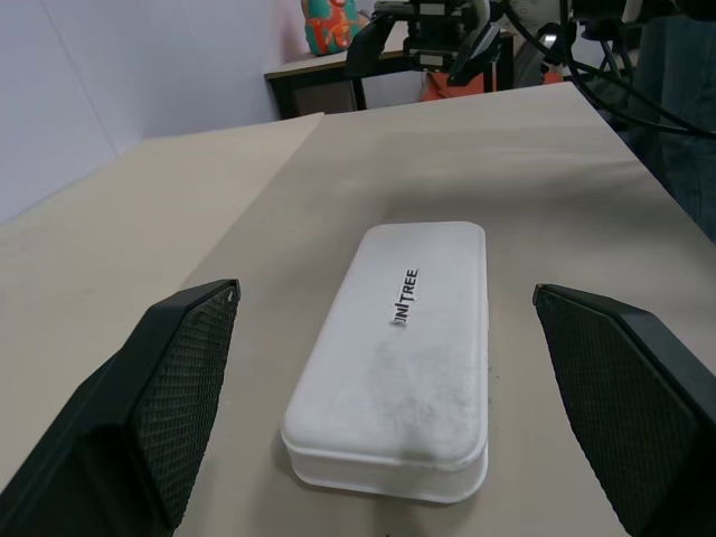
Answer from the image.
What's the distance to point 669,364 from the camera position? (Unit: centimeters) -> 6 centimeters
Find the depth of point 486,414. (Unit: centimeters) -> 18 centimeters
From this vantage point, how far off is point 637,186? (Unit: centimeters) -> 37 centimeters
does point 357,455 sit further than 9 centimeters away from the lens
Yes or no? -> yes
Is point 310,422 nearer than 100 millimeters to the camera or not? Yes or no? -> no
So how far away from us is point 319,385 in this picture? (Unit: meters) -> 0.20 meters
